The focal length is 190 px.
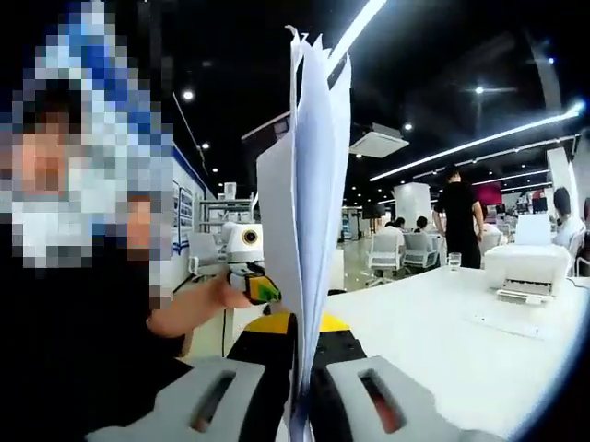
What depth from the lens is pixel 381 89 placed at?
2.046 m

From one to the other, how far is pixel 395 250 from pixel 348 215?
8.235ft

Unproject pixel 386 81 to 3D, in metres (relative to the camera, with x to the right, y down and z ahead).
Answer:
(1.222, -1.922, 1.866)

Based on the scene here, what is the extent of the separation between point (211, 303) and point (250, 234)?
18.5cm

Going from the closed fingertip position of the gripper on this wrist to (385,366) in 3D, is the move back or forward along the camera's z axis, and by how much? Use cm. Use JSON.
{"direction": "back", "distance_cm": 7.8}

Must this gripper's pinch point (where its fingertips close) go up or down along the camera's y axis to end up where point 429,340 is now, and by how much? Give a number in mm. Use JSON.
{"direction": "down", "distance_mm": 208}

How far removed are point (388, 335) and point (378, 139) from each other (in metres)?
3.197

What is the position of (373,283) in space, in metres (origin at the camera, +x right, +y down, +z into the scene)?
(1.287, 0.973, 2.921)

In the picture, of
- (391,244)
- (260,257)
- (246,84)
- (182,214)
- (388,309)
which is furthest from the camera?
(182,214)

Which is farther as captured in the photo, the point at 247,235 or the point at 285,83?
the point at 285,83

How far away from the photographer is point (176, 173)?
2.970 metres

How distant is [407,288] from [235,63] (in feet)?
8.754

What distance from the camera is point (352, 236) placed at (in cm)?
485.9

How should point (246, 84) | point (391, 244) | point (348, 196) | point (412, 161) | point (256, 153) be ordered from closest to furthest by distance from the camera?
point (256, 153) < point (246, 84) < point (391, 244) < point (412, 161) < point (348, 196)

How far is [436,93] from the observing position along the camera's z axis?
1.769 meters

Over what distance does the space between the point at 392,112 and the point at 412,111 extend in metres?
0.369

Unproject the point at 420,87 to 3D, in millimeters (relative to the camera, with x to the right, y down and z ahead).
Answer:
(1749, -1924, 1769)

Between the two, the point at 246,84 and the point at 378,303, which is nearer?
the point at 378,303

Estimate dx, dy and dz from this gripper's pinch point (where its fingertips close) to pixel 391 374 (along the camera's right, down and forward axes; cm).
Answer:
(2.1, -0.5, -8.3)

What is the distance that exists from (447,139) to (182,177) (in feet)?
17.895

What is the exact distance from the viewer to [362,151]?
336.5cm

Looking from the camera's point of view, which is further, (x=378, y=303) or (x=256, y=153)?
(x=256, y=153)

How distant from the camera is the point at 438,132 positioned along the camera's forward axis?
106.10 inches

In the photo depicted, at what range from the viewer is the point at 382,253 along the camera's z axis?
2651mm

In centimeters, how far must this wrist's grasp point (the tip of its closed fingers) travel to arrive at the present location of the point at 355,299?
60.1

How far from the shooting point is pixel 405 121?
2.642 meters

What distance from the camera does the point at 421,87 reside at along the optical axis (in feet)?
5.782
